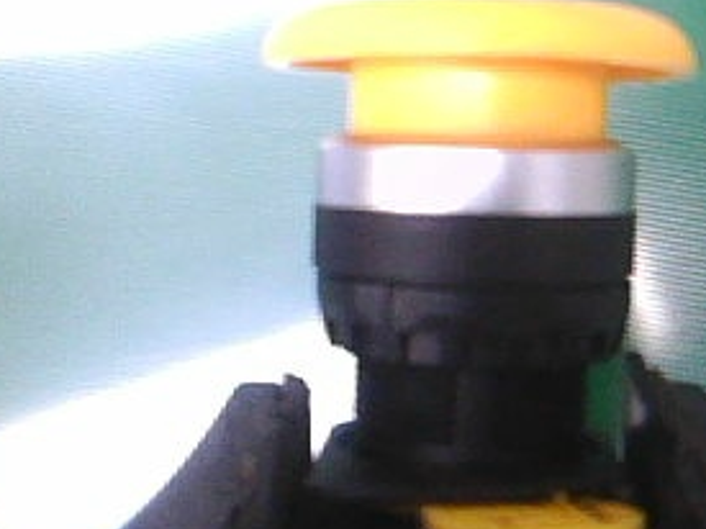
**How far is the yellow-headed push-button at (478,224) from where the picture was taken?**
10.7 cm

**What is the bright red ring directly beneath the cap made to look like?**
The ring beneath the cap isn't red; it is silver and looks like shiny metal.

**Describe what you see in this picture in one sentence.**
A push-button with a wide yellow-orange mushroom cap, a silver ring and a black body is seen close up near dark gripper fingers, against a blurry greenish background with bright white areas.

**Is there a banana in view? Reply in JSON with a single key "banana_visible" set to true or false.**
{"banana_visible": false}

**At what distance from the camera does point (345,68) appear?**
11.9 cm

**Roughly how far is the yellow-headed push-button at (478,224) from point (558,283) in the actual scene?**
0.9 cm

